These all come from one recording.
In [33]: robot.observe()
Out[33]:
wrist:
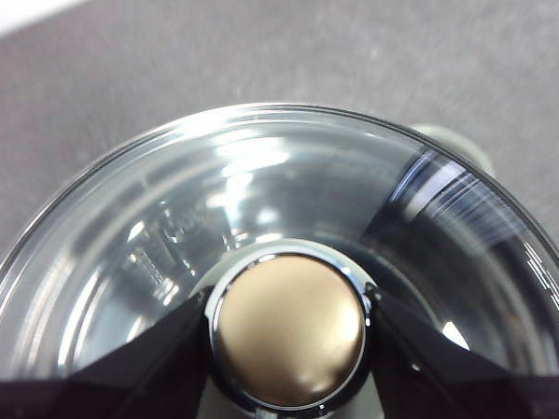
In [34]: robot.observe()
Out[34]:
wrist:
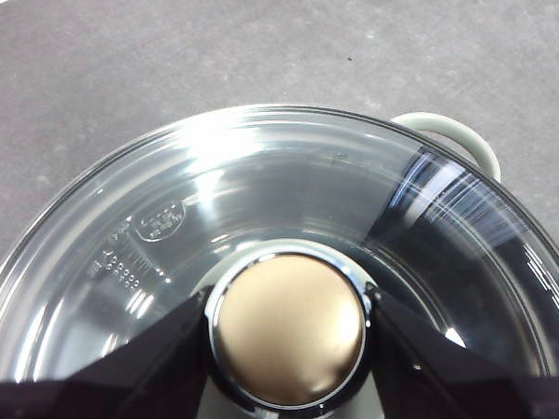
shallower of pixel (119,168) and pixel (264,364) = Pixel (264,364)
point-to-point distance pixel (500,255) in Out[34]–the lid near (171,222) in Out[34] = 5.0 inches
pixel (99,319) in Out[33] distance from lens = 6.4 inches
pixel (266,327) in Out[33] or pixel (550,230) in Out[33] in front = Pixel (266,327) in Out[33]
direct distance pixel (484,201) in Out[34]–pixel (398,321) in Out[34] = 3.2 inches
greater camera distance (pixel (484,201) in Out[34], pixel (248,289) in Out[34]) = Pixel (484,201) in Out[34]
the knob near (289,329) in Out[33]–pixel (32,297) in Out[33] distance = 4.0 inches
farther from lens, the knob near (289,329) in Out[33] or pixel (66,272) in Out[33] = Pixel (66,272) in Out[33]
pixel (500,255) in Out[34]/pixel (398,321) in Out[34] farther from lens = Pixel (500,255) in Out[34]
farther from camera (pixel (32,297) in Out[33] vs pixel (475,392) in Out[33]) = Pixel (32,297) in Out[33]
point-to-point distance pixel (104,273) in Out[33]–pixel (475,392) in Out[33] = 5.5 inches
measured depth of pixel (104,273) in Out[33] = 6.5 inches
